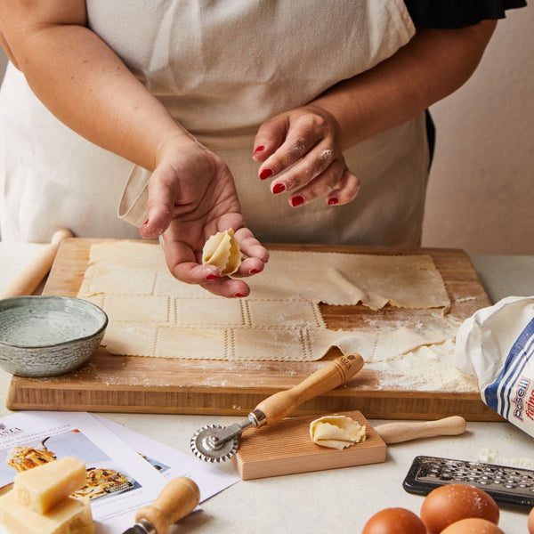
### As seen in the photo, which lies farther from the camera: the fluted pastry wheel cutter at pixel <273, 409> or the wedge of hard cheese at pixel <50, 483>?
the fluted pastry wheel cutter

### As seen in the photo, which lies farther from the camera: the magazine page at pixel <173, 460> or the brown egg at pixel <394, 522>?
the magazine page

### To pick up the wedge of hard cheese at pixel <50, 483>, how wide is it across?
around 34 mm

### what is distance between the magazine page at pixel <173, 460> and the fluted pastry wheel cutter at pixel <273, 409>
around 110 mm

